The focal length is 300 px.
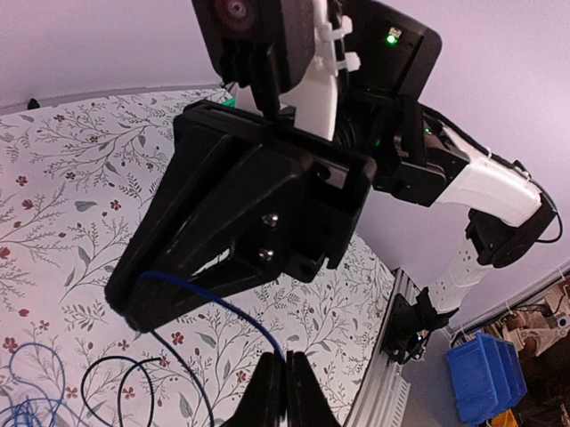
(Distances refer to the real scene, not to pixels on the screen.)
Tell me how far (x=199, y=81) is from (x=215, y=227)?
0.767 meters

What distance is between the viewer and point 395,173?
0.193 m

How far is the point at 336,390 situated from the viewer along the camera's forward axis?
0.420m

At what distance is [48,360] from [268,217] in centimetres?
29.1

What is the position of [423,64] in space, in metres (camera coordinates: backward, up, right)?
(-0.157, 0.088, 0.086)

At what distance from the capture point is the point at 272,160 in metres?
0.112

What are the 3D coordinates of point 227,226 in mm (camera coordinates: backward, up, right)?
(-101, -6, -18)

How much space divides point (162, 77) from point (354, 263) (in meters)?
0.622

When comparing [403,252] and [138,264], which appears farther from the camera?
[403,252]

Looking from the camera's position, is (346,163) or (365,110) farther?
(365,110)

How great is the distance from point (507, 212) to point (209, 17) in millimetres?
351

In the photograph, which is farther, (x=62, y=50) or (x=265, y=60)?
(x=62, y=50)

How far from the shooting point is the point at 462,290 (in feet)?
1.453

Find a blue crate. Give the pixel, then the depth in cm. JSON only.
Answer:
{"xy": [488, 369], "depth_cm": 55.1}

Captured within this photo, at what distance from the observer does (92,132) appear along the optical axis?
0.421m

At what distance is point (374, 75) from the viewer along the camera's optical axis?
0.153 metres

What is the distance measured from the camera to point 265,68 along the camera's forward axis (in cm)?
9.2

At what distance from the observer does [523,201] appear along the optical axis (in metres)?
0.272

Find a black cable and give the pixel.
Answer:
(121, 358)

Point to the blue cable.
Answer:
(231,308)
